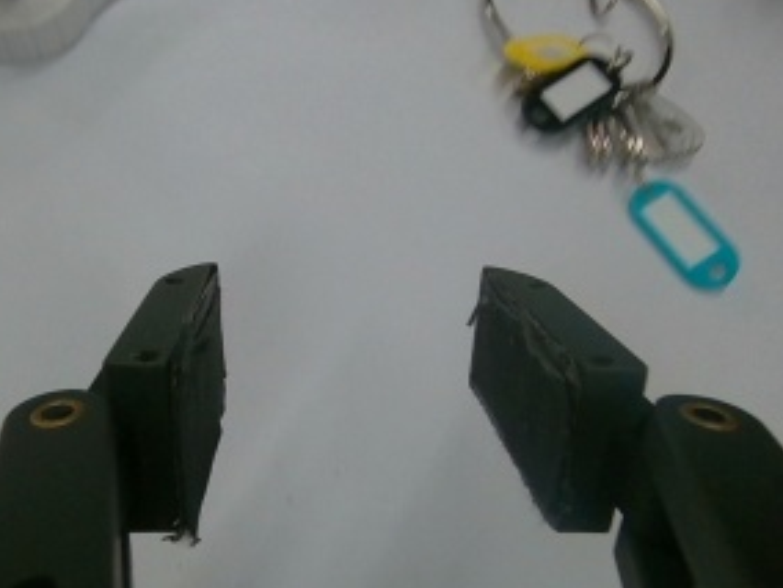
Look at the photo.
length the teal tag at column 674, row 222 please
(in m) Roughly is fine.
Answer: About 0.05 metres
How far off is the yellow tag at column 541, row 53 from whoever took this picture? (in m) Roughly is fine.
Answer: About 0.24 metres
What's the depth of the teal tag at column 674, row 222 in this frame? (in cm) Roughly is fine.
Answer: About 23 centimetres
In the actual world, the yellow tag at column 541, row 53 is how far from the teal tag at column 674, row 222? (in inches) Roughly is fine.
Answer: About 3 inches
